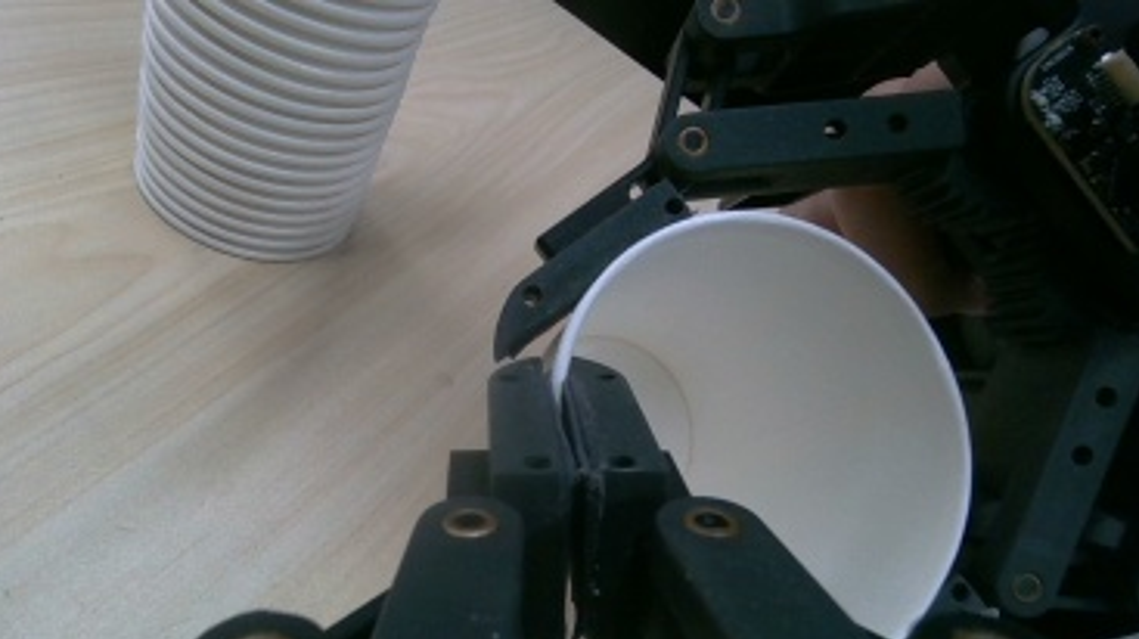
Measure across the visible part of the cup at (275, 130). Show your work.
Real size ≈ 7.3 cm
Endpoints: (138, 130), (386, 130)
Apparent size = 386 − 138 = 248 px
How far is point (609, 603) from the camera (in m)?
0.08
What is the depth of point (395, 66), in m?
0.18
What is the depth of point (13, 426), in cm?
15.1
